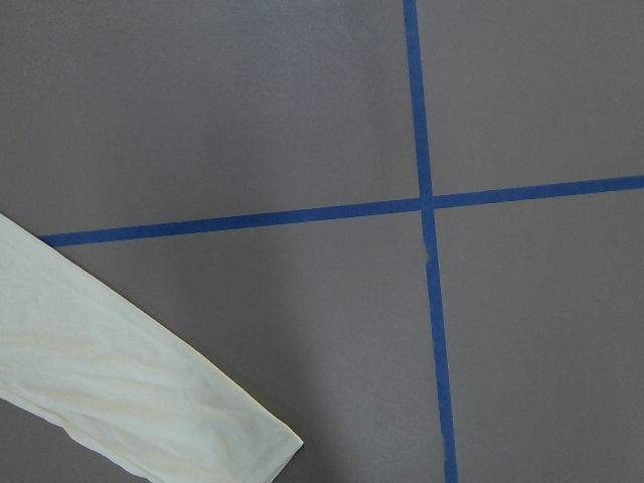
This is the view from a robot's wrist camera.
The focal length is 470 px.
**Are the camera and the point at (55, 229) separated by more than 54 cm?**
No.

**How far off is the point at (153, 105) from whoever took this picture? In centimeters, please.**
36.2 cm.

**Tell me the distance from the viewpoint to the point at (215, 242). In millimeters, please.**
Depth: 364 mm.

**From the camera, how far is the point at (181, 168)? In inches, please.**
Close to 14.3 in.

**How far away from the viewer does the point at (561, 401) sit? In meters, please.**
It's 0.362 m away.

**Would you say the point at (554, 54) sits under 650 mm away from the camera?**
Yes.

